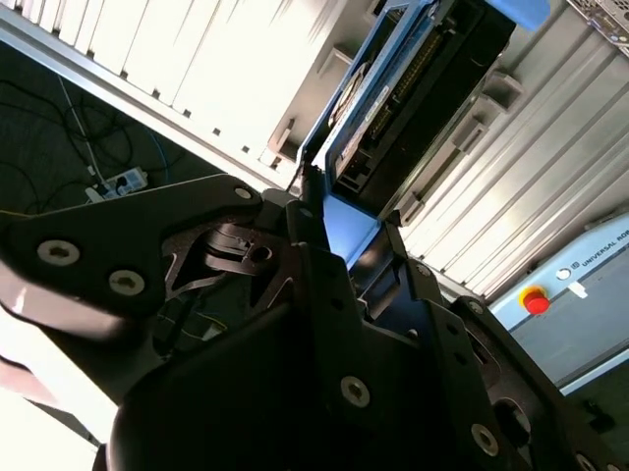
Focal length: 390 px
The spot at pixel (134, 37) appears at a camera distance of 41.7 cm.
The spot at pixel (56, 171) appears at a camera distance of 134.8 cm.
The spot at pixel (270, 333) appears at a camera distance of 7.8 cm.
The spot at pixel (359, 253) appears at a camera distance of 13.4 cm.
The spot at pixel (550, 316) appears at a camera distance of 53.8 cm.
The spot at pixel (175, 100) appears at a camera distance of 44.9 cm.
